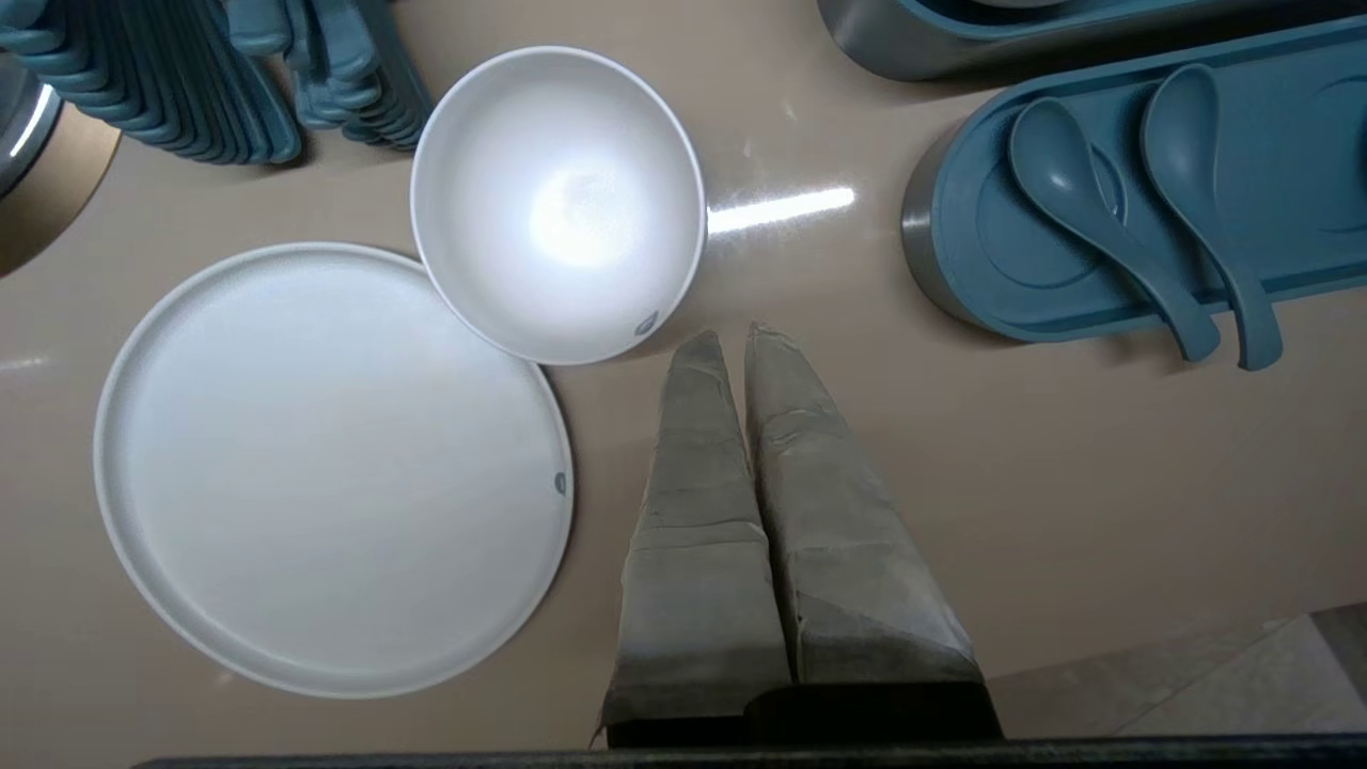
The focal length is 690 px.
Q: Can you confirm whether the top bowl located at (558, 204) is narrower than 60 mm?
A: No
Q: In the camera view, which way is the top bowl located at (558, 204) from the blue tray located at (1012, 276): left or right?
A: Left
Q: Toward which side of the frame must the top bowl located at (558, 204) be moved to get to the white round plate located at (334, 482)? Say left or right.
A: Left
Q: Up or down: where is the blue tray located at (1012, 276) in the image relative to the white round plate located at (334, 482)?
A: Up
Q: In the image, to move the top bowl located at (558, 204) to the white round plate located at (334, 482), is the direction down or up?
A: Down
